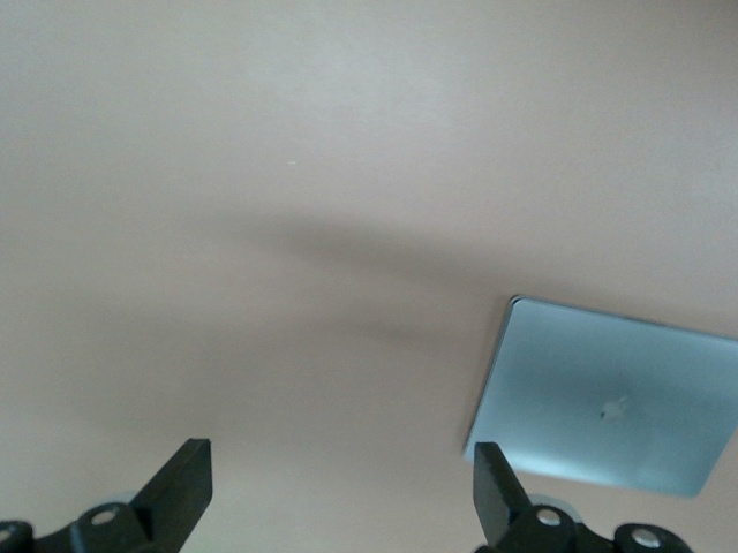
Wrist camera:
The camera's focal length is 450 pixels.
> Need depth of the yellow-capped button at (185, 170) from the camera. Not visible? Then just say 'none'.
none
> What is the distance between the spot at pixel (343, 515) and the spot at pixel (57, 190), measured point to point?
19.2 inches
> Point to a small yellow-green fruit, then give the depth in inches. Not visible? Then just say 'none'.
none
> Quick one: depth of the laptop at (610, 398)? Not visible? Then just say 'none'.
20.2 inches
